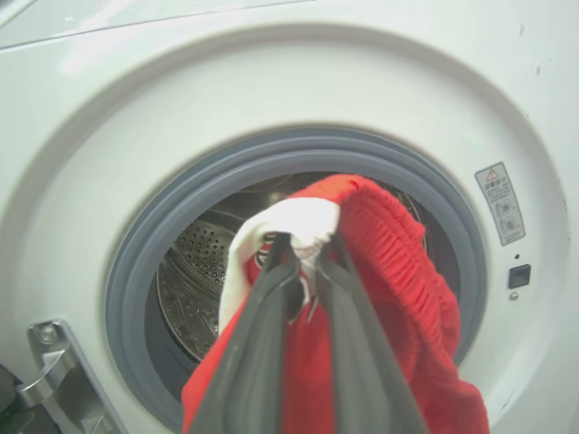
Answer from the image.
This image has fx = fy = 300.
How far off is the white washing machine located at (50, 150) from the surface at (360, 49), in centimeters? My estimate is 21.0 centimeters.
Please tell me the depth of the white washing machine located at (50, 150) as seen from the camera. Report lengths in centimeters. I'd say 19.5 centimeters.
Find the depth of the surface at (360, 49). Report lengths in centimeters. It's 19.4 centimeters away.
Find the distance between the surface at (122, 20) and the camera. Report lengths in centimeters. Depth: 17.3 centimeters.
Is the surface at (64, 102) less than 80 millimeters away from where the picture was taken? no
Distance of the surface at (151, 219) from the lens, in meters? About 0.227 meters.
